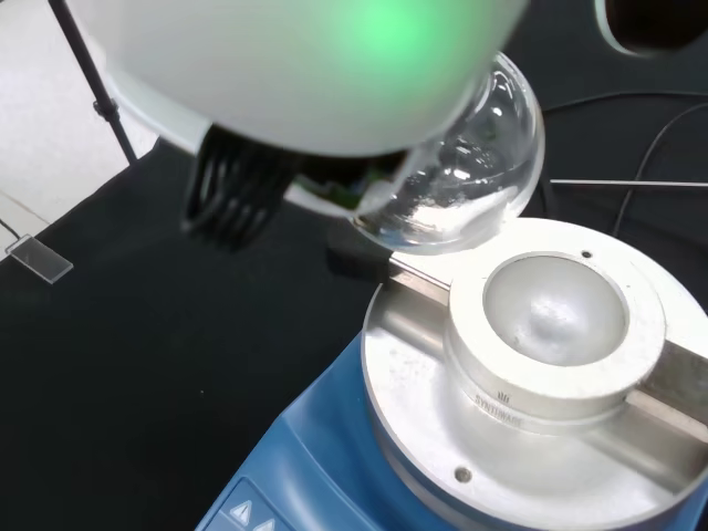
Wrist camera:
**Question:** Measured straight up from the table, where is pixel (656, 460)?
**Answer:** approximately 91 mm

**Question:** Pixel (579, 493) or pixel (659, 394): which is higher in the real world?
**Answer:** pixel (659, 394)

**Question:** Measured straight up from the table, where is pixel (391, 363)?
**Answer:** approximately 93 mm

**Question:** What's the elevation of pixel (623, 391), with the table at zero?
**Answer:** approximately 116 mm

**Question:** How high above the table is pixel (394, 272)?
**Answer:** approximately 108 mm

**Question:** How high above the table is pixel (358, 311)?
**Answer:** approximately 0 mm

